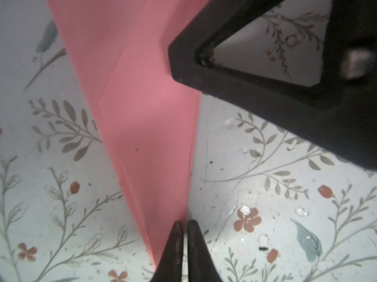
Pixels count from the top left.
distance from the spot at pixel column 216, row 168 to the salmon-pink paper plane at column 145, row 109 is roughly 51 mm
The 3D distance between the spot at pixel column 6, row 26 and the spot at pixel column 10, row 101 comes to 36 mm.
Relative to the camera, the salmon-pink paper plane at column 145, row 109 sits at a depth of 86 mm.
